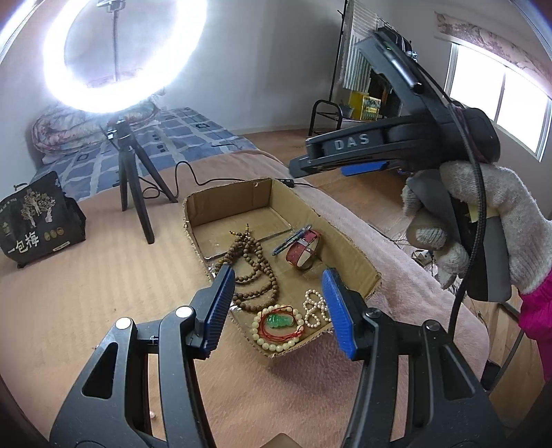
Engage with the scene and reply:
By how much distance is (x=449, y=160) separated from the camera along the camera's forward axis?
88 millimetres

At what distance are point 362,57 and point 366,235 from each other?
194.4 cm

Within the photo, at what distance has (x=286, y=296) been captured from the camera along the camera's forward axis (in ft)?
0.846

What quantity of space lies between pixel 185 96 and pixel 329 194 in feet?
4.032

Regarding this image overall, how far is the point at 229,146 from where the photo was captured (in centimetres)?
67.3

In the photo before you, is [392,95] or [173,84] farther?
[392,95]

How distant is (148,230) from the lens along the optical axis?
309 mm

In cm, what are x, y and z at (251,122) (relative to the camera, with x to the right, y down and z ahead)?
(-22.0, -84.8, 175.1)

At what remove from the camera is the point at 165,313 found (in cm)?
22.0

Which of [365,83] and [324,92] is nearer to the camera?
[365,83]

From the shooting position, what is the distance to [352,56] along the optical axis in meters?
1.376

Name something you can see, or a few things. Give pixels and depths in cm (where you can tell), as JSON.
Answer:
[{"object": "blue bangle", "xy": [291, 237]}, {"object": "black printed bag", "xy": [36, 224]}, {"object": "black tripod", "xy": [132, 179], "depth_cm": 27.7}, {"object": "shallow cardboard box", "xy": [348, 251], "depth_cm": 27.0}]

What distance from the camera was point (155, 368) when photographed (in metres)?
0.162

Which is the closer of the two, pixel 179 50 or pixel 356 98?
pixel 179 50

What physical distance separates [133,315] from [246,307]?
0.151 meters

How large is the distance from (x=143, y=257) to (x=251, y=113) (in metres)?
1.716

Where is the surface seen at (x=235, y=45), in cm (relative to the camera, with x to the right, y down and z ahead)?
(-31.4, -132.0, 121.0)

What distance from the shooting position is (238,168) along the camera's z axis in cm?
52.4
